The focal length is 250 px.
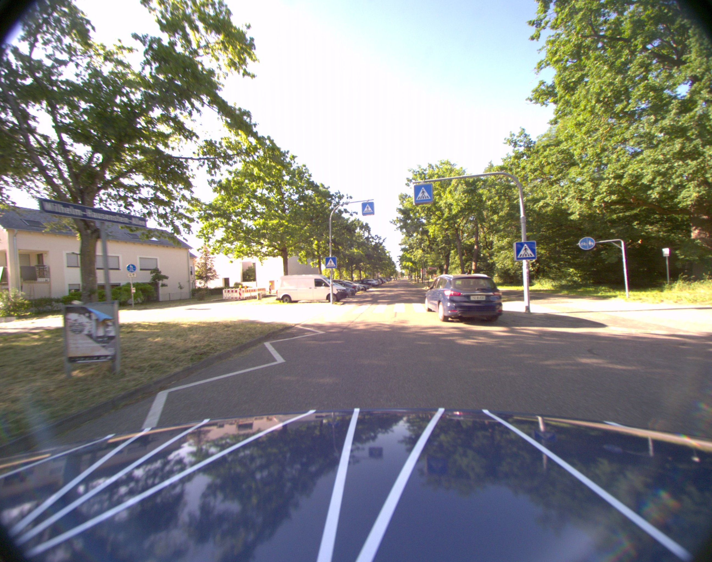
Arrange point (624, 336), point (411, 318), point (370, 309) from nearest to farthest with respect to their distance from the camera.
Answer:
1. point (624, 336)
2. point (411, 318)
3. point (370, 309)

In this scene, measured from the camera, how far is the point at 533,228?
19.4 meters

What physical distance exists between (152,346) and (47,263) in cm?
2775

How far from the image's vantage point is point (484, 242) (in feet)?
157

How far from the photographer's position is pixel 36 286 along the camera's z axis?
2123 cm

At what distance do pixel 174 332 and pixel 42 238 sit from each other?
2537 centimetres

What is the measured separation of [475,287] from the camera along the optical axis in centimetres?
784

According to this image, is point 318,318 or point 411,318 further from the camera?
point 318,318

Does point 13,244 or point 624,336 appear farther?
point 13,244

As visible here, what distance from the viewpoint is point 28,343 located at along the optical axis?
778 cm

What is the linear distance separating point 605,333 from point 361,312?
8.81m

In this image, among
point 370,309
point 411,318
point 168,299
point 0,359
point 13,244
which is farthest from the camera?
point 168,299

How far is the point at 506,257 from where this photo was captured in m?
22.3

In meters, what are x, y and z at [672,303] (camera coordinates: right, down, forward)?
(12.67, 0.81, 10.05)

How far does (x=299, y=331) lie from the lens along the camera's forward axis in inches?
339

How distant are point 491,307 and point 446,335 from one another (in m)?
1.45

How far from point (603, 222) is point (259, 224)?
22381 millimetres

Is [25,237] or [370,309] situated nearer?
[370,309]

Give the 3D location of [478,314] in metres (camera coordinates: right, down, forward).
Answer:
(3.27, 0.82, 6.75)

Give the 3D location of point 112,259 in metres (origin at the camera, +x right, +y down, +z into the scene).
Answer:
(-25.61, -2.56, 26.18)

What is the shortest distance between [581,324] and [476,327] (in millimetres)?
3561

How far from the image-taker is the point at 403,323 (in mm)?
9175

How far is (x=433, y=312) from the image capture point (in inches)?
385
